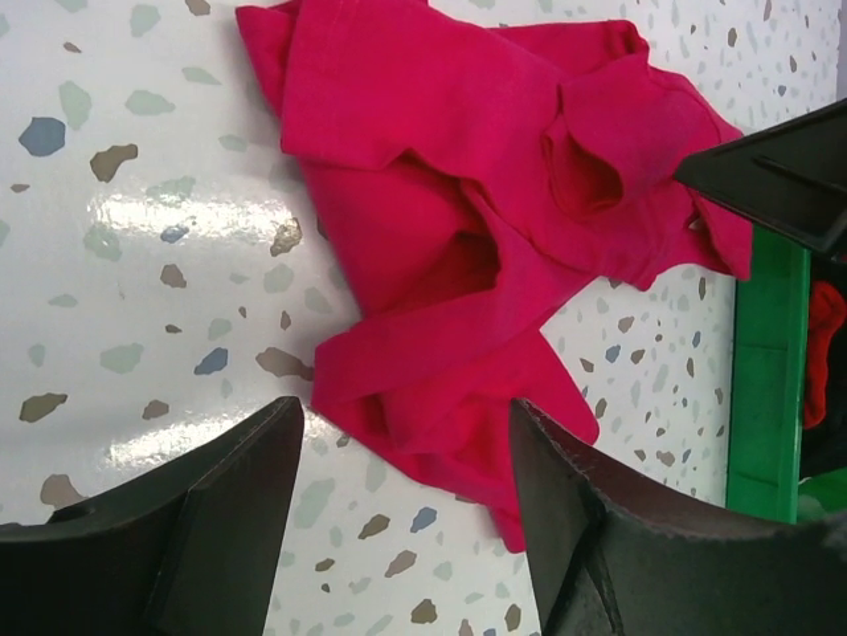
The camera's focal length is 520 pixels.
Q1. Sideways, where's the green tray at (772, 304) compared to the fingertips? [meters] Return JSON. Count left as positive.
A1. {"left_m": -0.314}

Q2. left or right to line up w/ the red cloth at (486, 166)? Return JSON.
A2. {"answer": "right"}

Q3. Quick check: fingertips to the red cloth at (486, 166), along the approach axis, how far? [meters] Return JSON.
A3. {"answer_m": 0.135}

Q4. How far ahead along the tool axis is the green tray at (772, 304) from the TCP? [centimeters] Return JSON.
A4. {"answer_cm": 23.4}

